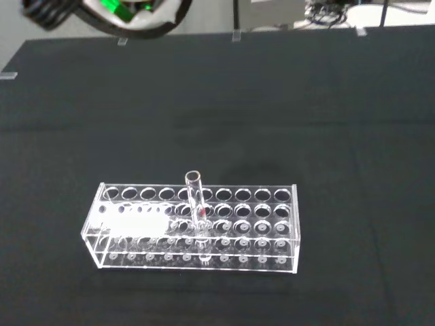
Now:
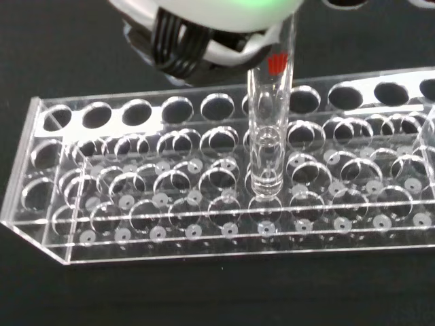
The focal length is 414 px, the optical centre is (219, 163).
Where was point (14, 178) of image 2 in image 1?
[88, 216]
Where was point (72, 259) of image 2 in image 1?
[103, 264]
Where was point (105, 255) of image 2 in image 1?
[121, 265]
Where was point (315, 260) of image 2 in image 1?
[227, 274]
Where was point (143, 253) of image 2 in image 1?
[141, 264]
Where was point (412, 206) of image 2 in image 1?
[277, 252]
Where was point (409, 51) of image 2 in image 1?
[295, 176]
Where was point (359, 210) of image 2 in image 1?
[252, 252]
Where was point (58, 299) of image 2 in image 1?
[94, 284]
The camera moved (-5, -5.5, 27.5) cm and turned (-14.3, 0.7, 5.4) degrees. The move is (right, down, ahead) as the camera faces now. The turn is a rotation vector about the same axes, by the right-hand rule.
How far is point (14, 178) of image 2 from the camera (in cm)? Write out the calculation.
In image 1: (88, 216)
Lens distortion: small
With the camera's turn undone = (88, 216) rotated by (14.3, -0.7, -5.4) degrees = (84, 125)
Disparity in x = 84 - 14 = 70 px
Pixels from centre = 84 - 219 = -135 px
Depth = (focal length * move right - pixels from centre * move ahead) / disparity = (414 * (-5) - (-135) * 27.5) / 70 = (-2070 - (-3712.5)) / 70 = 1642.5 / 70 = 23.5 cm
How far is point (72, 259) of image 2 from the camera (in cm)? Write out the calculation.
In image 1: (103, 264)
Lens distortion: small
With the camera's turn undone = (103, 264) rotated by (14.3, -0.7, -5.4) degrees = (106, 169)
Disparity in y = 169 - 259 = -90 px
Pixels from centre = 169 - 163 = 6 px
Depth = (focal length * move down - pixels from centre * move ahead) / disparity = (414 * (-5.5) - 6 * 27.5) / (-90) = (-2277 - 165) / (-90) = -2442 / (-90) = 27.1 cm
